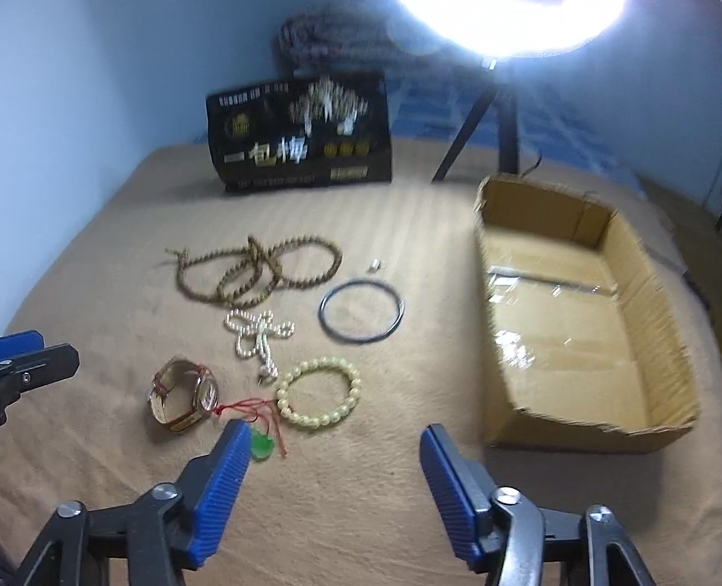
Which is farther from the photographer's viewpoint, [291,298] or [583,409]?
[291,298]

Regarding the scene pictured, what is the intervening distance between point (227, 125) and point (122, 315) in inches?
10.88

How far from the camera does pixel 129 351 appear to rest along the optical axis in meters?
0.279

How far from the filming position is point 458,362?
25.9 cm

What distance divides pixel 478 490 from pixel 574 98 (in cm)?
179.3

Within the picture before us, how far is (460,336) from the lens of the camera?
0.905 ft

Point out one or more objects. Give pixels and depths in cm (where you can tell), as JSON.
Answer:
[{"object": "empty cardboard box", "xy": [664, 340]}, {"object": "pendant", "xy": [261, 441], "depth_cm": 21.9}, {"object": "bracelet", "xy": [320, 393]}]

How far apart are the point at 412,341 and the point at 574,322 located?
15.9 cm

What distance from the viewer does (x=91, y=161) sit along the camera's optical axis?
0.465m

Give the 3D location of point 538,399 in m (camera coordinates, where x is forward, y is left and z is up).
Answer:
(0.225, -0.137, -0.076)

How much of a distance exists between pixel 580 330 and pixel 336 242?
0.859 feet

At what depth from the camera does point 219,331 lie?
11.40 inches

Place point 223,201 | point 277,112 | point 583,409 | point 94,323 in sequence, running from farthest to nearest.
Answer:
point 223,201
point 277,112
point 94,323
point 583,409

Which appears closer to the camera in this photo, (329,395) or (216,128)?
(329,395)

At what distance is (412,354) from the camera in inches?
10.46

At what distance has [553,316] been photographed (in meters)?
0.281

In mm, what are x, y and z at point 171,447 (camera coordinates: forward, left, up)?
(215, 145, -116)

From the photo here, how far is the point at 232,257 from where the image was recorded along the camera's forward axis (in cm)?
36.1
